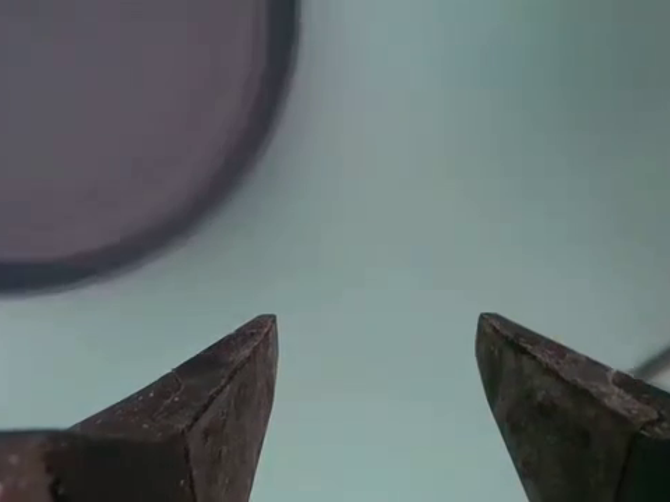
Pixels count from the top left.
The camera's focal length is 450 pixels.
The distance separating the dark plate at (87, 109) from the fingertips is 5.6 inches.
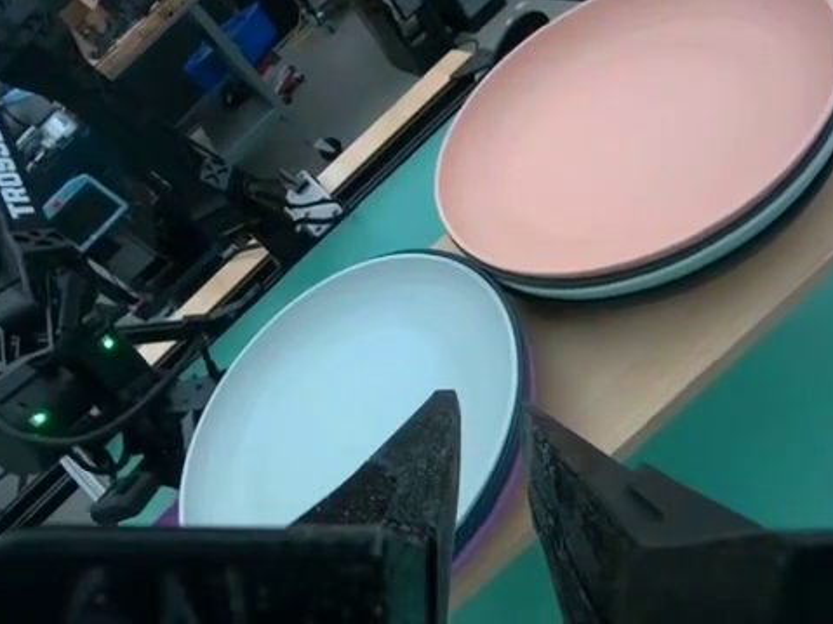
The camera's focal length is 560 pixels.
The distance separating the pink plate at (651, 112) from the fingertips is 9.0 inches.
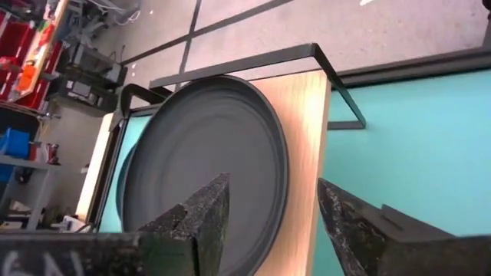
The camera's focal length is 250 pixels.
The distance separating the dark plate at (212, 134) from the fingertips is 5.7 inches.
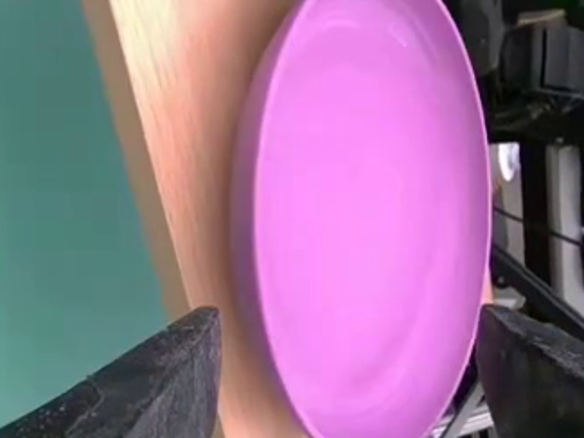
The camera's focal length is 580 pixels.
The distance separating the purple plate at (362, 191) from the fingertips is 5.8 inches.
